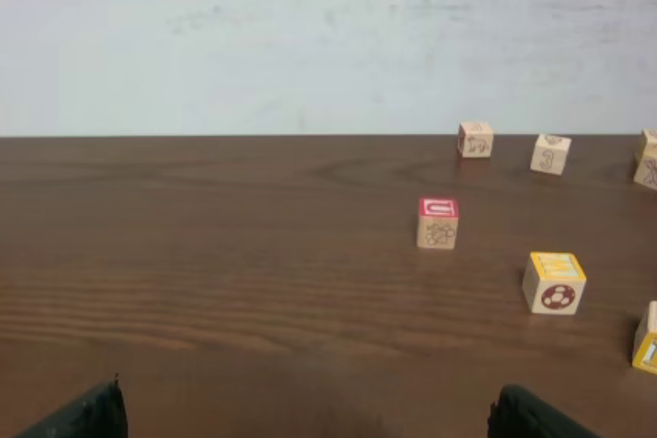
How far off are the gripper fingertips from the small cream-white wooden ladybird cube located at <554, 284>? (in m) Tell me briefly.
=> The fingertips are 0.280 metres from the small cream-white wooden ladybird cube located at <554, 284>.
